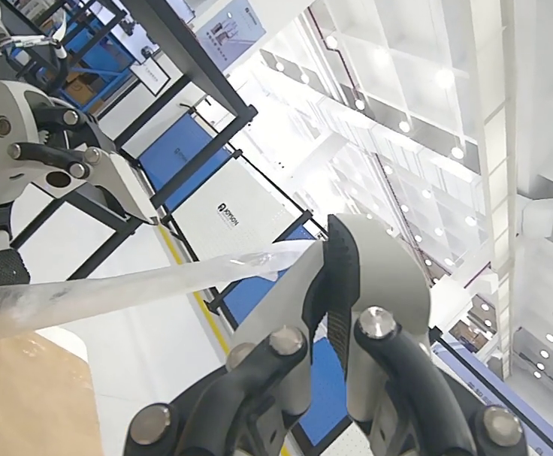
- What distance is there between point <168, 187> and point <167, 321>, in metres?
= 1.687
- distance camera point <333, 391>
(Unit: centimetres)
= 223.8
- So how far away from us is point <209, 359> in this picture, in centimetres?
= 230.8
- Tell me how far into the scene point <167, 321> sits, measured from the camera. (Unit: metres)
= 2.270
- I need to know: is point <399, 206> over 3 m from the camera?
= yes
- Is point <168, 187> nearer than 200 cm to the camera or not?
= yes
